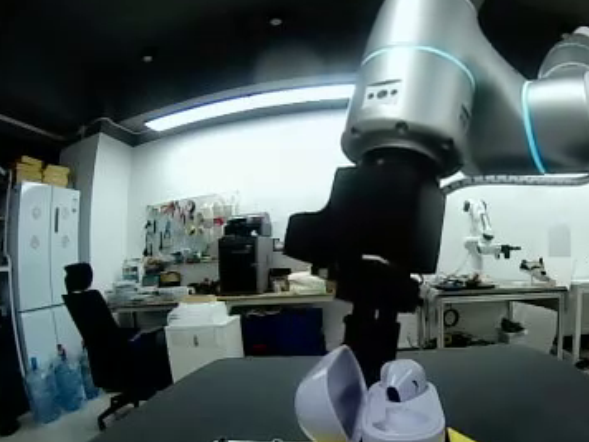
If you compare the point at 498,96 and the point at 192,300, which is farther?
the point at 192,300

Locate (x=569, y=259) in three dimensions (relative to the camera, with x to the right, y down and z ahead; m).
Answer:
(2.118, 0.207, 2.104)

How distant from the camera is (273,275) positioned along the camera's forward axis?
2922mm

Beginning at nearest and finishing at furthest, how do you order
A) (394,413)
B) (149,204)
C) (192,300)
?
(394,413) → (192,300) → (149,204)

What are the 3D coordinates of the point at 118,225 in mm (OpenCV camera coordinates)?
(-2042, -63, 3654)

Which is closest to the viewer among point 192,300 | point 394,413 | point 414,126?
point 394,413

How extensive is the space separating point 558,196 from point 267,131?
9.570 ft

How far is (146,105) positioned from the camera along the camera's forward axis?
11.552ft

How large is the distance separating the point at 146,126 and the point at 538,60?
4005mm

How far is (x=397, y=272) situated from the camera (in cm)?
21.0

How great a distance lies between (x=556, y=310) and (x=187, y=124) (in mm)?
3961

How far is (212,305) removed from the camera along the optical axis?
224.7 cm

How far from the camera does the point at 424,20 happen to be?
0.239 meters

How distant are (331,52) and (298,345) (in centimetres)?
257.6

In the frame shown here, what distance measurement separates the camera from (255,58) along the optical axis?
312.2 cm

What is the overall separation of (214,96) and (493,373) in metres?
3.254

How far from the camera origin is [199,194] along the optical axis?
11.731 ft

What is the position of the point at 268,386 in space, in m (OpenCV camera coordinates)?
(-0.052, 0.251, 0.505)

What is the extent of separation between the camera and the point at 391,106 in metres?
0.220

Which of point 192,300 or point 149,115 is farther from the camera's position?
point 149,115

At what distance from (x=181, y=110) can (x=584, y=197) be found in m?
4.019

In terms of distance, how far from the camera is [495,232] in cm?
273.1
